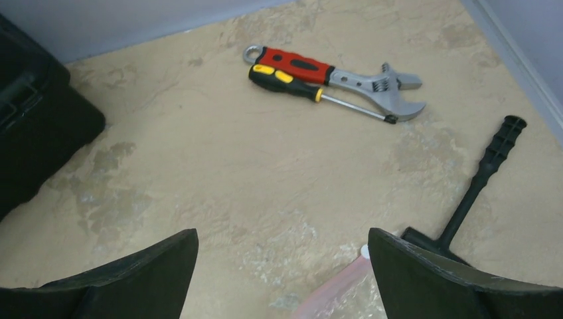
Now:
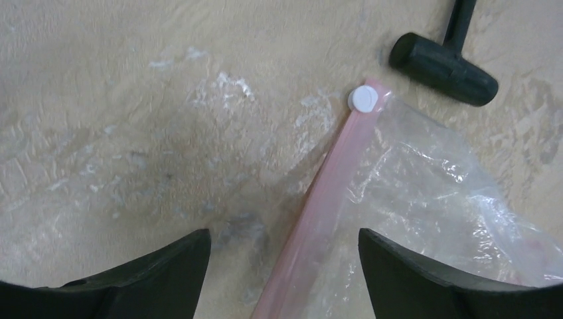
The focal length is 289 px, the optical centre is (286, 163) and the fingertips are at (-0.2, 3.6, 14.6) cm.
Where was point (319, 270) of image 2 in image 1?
out of view
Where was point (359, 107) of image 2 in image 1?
[363, 255]
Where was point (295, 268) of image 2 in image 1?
out of view
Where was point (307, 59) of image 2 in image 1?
[349, 226]
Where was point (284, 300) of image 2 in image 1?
out of view
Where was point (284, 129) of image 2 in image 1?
[327, 258]
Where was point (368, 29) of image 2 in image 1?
[389, 219]
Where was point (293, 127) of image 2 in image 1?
[332, 258]
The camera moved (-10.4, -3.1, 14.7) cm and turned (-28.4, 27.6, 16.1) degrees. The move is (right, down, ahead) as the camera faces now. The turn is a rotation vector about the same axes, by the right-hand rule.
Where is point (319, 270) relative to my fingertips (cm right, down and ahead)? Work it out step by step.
Match in image 1: out of view, so can't triangulate
Estimated depth: about 17.9 cm
Right of the camera = (x - centre x) * depth / focal length = (319 - 286) * 17.9 / 289 = 2.0 cm
Down from the camera = (y - centre y) * depth / focal length = (270 - 163) * 17.9 / 289 = 6.6 cm
From the fingertips = (right, down, depth) - fingertips = (2.0, 6.6, 17.9) - (-0.2, 3.6, 14.6) = (2.2, 3.0, 3.3) cm
Would closing now pinch that exact spot? no
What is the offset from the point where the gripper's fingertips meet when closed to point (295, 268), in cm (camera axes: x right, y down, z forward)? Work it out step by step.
Match in image 1: out of view, so can't triangulate
Estimated depth: about 17.3 cm
Right of the camera = (x - centre x) * depth / focal length = (295 - 286) * 17.3 / 289 = 0.5 cm
Down from the camera = (y - centre y) * depth / focal length = (268 - 163) * 17.3 / 289 = 6.3 cm
From the fingertips = (right, down, depth) - fingertips = (0.5, 6.3, 17.3) - (-0.2, 3.6, 14.6) = (0.7, 2.7, 2.7) cm
Would closing now pinch that exact spot? no
